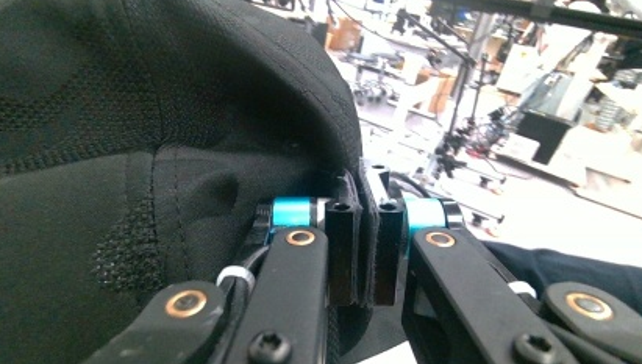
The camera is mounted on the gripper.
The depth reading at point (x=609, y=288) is 14.7 inches.
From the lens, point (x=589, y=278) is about 15.1 inches away.
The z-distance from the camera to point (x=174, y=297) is 2.3 inches.
